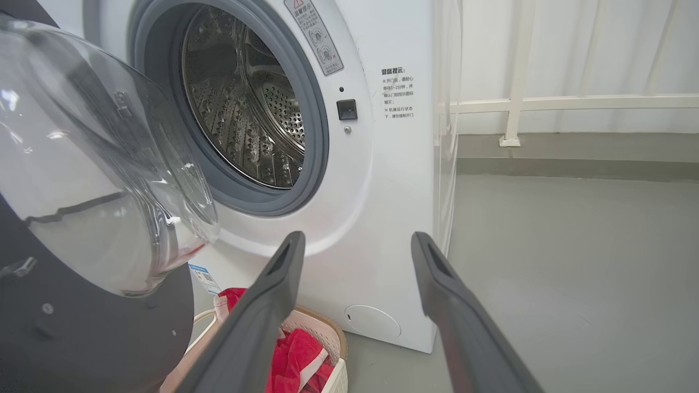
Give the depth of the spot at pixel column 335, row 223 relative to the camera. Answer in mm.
Roughly 413 millimeters from the viewpoint.
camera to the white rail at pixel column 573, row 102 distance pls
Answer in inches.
I'd estimate 36.9 inches.
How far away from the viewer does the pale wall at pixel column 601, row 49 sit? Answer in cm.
The pale wall at pixel column 601, row 49 sits about 85.4 centimeters away.
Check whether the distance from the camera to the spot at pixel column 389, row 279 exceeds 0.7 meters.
Nope.
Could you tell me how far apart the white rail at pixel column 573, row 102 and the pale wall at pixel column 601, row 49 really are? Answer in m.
0.181 meters
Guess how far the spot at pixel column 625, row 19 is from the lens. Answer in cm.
About 78.4 centimeters.
